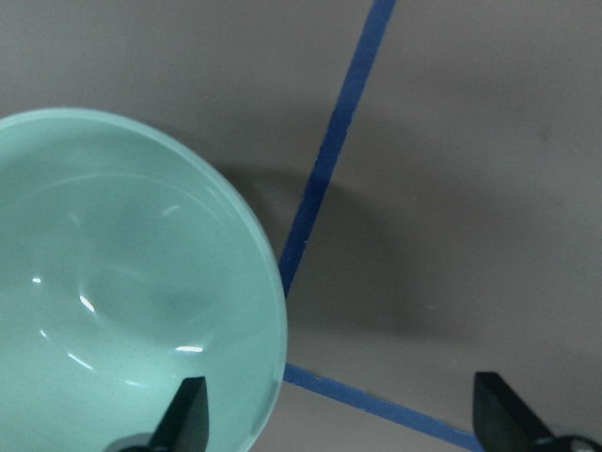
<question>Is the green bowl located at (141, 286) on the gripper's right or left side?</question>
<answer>Left!</answer>
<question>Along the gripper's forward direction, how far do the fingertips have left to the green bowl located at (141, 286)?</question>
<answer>2.1 in.</answer>
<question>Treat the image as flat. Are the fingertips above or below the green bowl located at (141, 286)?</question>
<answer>Below.</answer>
